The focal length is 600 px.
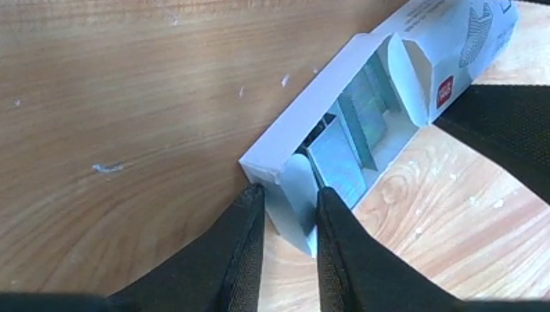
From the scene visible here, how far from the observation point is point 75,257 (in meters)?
0.12

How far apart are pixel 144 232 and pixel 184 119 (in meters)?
0.03

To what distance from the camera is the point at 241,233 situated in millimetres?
109

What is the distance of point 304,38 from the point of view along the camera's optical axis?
0.511 feet

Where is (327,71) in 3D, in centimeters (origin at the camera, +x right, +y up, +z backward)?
(1.4, 2.3, -16.1)

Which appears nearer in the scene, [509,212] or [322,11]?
[322,11]

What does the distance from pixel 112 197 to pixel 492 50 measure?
12.5 centimetres

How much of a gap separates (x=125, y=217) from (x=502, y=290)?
0.21 m

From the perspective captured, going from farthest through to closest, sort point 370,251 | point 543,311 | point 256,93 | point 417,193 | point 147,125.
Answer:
point 417,193 → point 256,93 → point 147,125 → point 370,251 → point 543,311

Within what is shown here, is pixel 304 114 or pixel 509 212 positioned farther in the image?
pixel 509 212

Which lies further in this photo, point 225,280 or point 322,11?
point 322,11

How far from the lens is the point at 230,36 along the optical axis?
0.14 metres

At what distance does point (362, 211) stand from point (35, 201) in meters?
0.10

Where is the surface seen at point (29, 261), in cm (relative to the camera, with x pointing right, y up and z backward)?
(-4.7, -2.0, -11.6)

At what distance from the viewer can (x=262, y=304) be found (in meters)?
0.16

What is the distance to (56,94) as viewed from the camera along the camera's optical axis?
4.43 inches

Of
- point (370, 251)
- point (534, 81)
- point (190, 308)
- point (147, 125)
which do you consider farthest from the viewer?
point (534, 81)

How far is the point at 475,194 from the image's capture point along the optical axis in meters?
0.24

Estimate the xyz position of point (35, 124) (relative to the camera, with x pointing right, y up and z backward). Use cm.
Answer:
(-4.4, 0.6, -11.1)

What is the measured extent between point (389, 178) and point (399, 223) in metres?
0.02

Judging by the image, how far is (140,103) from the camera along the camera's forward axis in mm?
126

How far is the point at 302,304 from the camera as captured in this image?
176 mm
